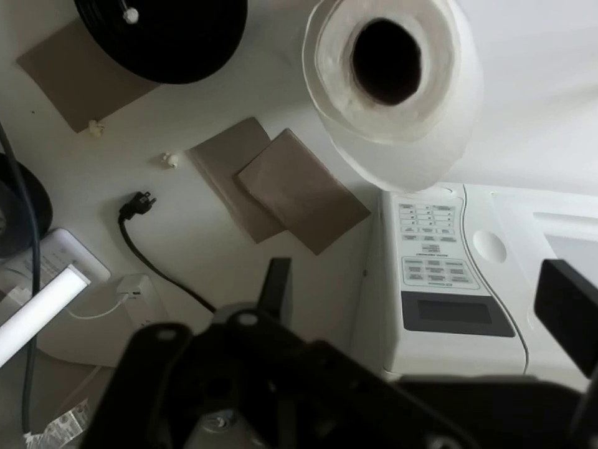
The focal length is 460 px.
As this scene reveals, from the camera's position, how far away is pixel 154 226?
2.252ft

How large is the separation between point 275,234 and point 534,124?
1.199 feet

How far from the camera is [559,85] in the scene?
501mm

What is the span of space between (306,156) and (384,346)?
302 mm

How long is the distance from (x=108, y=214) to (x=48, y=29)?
0.251m

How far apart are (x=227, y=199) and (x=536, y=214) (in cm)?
39.4

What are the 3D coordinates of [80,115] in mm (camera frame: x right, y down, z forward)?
(-282, -141, 611)

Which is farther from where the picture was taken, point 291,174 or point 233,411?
point 291,174

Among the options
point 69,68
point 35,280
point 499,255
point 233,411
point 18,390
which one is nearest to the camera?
point 233,411

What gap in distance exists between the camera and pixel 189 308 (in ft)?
2.511

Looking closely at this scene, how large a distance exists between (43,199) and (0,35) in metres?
0.218

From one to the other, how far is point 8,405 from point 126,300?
0.258 m

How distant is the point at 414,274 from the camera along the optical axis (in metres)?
0.406

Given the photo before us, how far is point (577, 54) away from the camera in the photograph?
18.96 inches

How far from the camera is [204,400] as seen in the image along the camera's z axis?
0.376 ft

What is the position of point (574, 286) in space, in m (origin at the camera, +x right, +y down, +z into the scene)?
(0.082, 0.018, 0.131)

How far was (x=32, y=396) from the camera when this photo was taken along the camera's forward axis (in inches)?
31.76

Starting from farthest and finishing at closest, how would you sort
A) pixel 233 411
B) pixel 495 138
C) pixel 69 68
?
pixel 69 68
pixel 495 138
pixel 233 411

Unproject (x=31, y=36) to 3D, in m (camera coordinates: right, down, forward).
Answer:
(-0.317, -0.224, 0.566)

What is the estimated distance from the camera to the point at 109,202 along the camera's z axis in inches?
26.64

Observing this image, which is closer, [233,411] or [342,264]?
[233,411]

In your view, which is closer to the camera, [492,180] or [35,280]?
[492,180]

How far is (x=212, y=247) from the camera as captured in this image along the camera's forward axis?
693 millimetres
